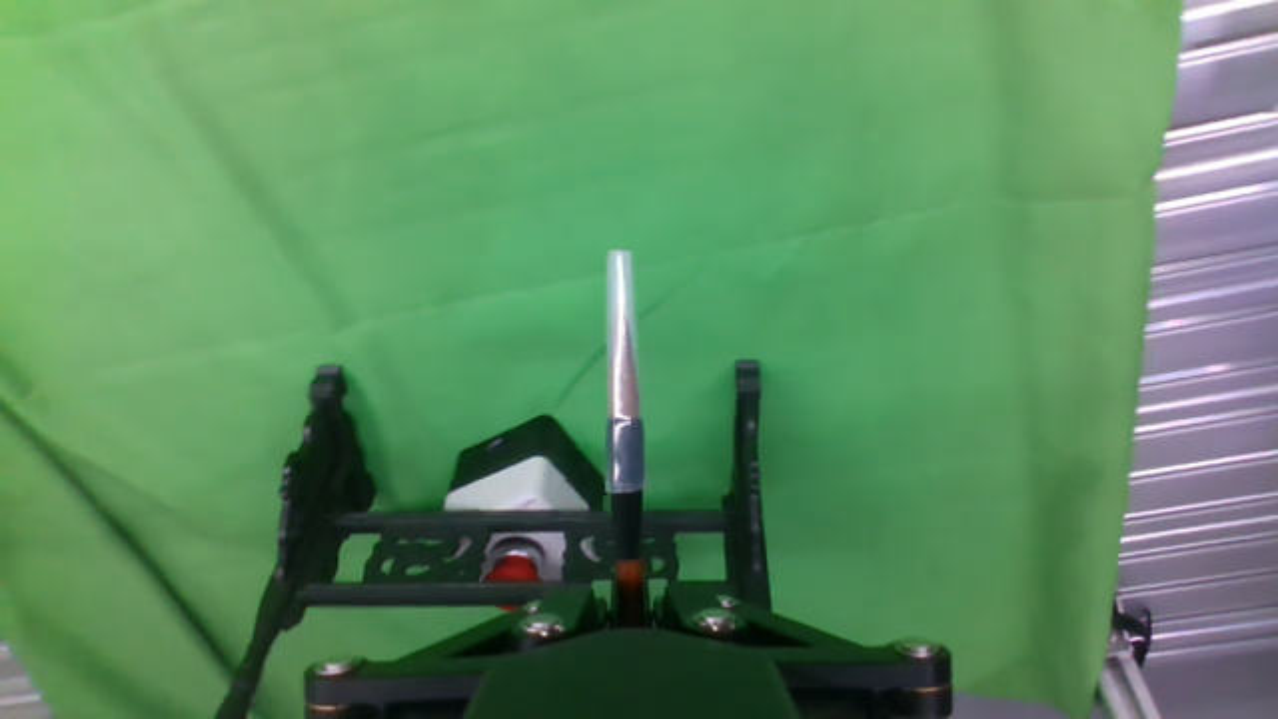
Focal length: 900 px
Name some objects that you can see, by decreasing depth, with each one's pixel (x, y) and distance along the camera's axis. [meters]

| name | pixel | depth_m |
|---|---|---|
| metal stand | [1123, 662] | 0.650 |
| green cloth | [929, 228] | 0.465 |

